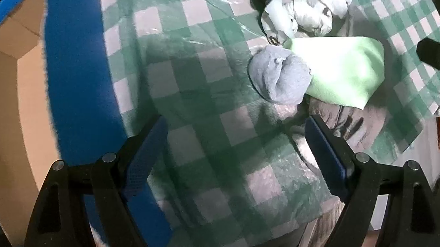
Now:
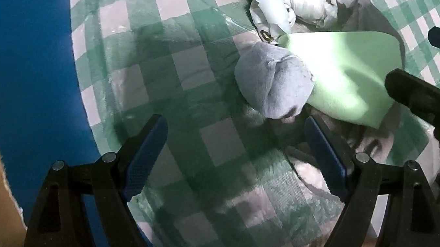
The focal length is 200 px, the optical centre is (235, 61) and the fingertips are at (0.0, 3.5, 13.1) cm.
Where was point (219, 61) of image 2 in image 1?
[235, 60]
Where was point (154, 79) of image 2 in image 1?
[183, 74]
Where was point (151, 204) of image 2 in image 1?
[173, 181]
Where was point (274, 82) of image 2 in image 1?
[281, 74]
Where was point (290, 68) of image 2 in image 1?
[293, 63]
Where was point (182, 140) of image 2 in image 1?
[205, 124]
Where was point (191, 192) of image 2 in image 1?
[210, 169]
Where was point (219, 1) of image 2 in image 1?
[235, 12]
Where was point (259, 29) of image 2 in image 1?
[268, 35]
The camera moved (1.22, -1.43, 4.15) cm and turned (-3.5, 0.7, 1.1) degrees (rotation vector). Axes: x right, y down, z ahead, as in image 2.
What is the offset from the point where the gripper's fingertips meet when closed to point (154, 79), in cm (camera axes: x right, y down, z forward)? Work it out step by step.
In image 1: (183, 74)
Lens distortion: too large to triangulate
Estimated depth ≈ 16.0 cm
Right of the camera ≈ -6.8 cm
Down from the camera ≈ 1.6 cm
From the fingertips = (right, down, depth) - fingertips = (-6.8, 1.6, 16.0) - (0.0, 3.5, 13.1) = (-6.8, -1.9, 2.9) cm
Between the fingers? no
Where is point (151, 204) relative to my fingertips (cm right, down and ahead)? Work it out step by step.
In image 1: (173, 181)
Lens distortion: too large to triangulate
Estimated depth ≈ 12.9 cm
Right of the camera ≈ -7.2 cm
Down from the camera ≈ 12.3 cm
From the fingertips = (right, down, depth) - fingertips = (-7.2, 12.3, 12.9) - (0.0, 3.5, 13.1) = (-7.2, 8.8, -0.2) cm
Between the fingers? no
